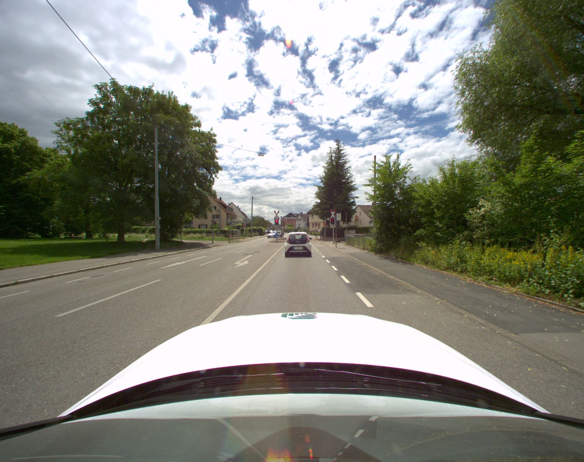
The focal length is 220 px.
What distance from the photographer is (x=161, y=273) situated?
27.4ft

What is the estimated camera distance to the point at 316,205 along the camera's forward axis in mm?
40595

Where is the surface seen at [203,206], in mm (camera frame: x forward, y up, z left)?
(23893, 2463, 10082)

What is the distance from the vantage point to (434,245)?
940 cm

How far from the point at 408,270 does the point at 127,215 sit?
21.2 m

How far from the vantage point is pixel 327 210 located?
37.7 meters

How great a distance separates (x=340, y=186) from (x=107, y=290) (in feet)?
129

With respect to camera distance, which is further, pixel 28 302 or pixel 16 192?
pixel 16 192

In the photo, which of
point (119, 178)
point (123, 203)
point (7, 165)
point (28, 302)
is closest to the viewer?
point (28, 302)

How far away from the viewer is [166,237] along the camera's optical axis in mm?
25280

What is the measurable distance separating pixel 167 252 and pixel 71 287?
10229mm

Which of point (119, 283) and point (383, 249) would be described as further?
point (383, 249)

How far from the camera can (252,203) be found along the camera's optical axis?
178 ft

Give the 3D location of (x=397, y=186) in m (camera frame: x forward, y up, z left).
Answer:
(12.08, 2.37, -5.62)

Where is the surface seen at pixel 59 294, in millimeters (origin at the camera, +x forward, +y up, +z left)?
(5730, -1674, 6196)

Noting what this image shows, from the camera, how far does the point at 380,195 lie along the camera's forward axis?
1229cm

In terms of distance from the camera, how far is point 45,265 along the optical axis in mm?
10283

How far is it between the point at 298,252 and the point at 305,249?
53 centimetres

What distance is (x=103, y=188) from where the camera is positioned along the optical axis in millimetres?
16753

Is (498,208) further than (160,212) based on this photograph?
No

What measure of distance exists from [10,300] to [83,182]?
16.3 meters

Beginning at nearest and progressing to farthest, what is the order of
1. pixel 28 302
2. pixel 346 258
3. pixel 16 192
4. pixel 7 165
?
pixel 28 302, pixel 346 258, pixel 7 165, pixel 16 192

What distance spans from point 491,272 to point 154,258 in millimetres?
15995
